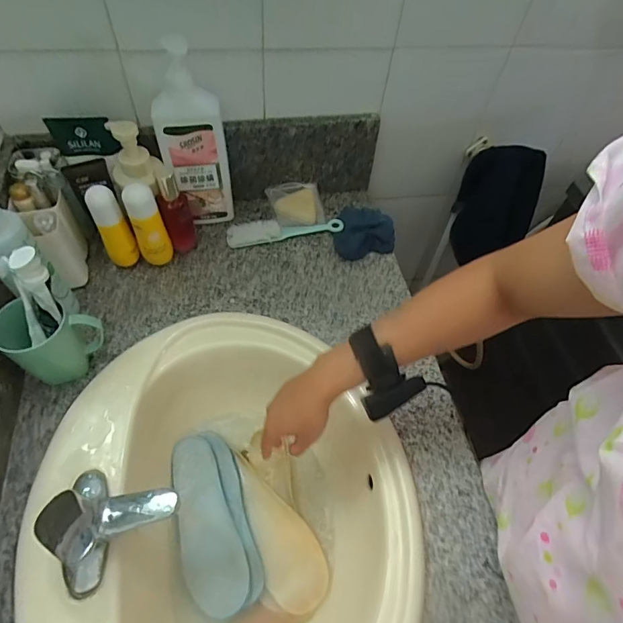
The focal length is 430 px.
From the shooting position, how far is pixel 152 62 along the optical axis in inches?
22.88

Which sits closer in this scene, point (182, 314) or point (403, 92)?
point (182, 314)

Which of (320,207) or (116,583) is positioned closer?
(116,583)

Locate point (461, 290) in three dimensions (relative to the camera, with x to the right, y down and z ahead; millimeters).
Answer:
(146, -21, 415)

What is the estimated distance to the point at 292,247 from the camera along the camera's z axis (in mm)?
742

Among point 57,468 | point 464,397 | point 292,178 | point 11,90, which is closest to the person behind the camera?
point 57,468

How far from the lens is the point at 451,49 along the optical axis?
2.131ft

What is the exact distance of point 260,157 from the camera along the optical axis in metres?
0.73

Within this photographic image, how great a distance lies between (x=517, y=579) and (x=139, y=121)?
2.463 ft

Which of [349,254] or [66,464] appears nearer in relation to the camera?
[66,464]

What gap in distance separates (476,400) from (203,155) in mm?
769

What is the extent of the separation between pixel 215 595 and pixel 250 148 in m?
0.65

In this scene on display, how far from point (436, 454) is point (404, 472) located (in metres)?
0.05

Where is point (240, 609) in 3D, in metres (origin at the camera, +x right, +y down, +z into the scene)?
(-0.088, 0.372, 0.531)

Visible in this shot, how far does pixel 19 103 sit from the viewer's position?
0.61m

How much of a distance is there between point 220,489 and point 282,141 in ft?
1.82

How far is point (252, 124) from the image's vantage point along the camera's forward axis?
67.8 centimetres

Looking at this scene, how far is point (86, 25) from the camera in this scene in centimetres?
56.3

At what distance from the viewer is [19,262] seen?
1.518 feet

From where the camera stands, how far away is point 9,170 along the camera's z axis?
604 millimetres

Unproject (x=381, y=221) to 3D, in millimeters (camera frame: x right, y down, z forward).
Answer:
(125, -159, 757)

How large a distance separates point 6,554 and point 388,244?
0.67 m

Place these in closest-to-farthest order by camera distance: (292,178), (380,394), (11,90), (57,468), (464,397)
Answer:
(380,394) → (57,468) → (11,90) → (292,178) → (464,397)
